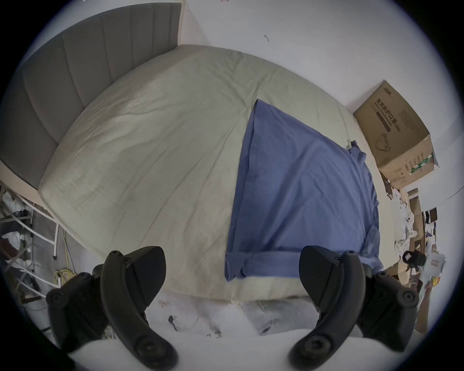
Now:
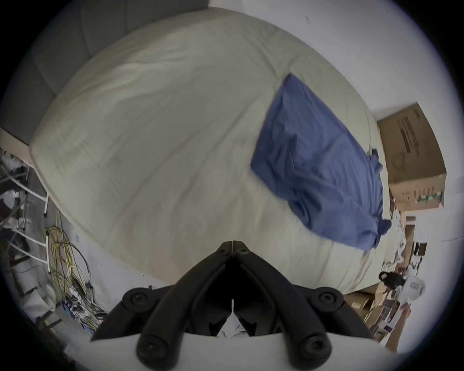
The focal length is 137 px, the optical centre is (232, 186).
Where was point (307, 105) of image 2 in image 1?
[277, 124]
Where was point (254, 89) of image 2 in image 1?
[229, 123]
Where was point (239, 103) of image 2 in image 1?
[219, 139]
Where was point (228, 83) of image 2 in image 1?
[208, 124]
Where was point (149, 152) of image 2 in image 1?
[157, 190]
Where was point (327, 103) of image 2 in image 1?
[296, 115]
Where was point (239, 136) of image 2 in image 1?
[224, 166]
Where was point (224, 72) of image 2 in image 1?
[202, 114]
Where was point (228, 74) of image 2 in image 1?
[206, 115]
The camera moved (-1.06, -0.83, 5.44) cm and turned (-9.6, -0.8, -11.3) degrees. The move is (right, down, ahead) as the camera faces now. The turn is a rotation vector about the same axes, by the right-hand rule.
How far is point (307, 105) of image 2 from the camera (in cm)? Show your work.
Match in image 1: (277, 124)
Lens distortion: too large to triangulate
Depth by eye ≈ 25.6 cm
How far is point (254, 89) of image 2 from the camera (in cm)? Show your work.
Match in image 1: (229, 123)
Lens distortion: too large to triangulate
Depth by eye ≈ 21.4 cm
